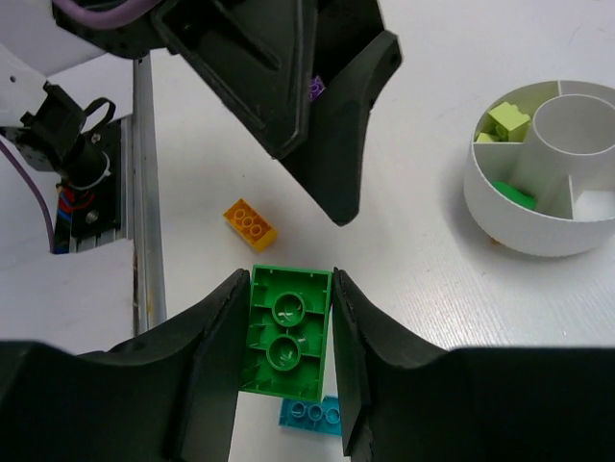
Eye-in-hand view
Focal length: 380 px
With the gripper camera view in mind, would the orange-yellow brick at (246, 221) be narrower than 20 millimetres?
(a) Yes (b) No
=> b
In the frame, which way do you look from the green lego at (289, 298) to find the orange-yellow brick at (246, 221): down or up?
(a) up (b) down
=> a
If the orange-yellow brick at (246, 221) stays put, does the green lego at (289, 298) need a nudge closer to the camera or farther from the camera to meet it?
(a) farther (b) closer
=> a
